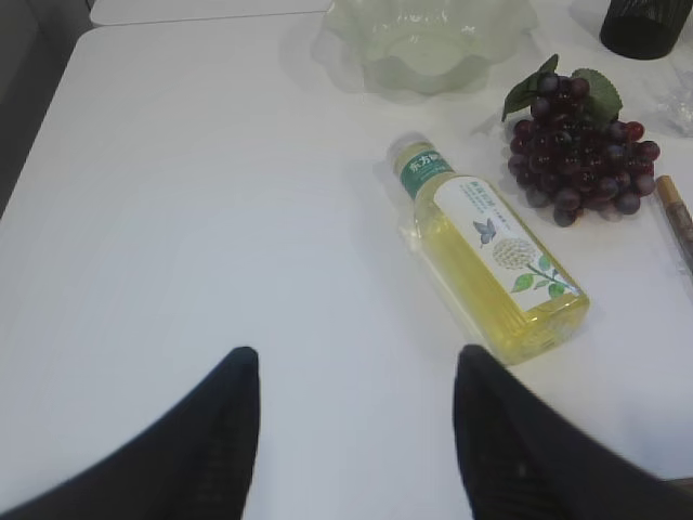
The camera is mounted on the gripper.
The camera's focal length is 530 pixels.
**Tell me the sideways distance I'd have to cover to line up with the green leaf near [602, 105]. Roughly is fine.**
22 cm to the right

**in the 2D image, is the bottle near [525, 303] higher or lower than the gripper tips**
higher

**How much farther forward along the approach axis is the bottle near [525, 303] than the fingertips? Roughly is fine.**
20 cm

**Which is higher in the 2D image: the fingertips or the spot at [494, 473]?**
the fingertips

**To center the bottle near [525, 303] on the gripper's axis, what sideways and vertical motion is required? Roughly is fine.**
11 cm to the right; 8 cm down

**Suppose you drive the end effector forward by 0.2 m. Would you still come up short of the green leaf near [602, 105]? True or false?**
true

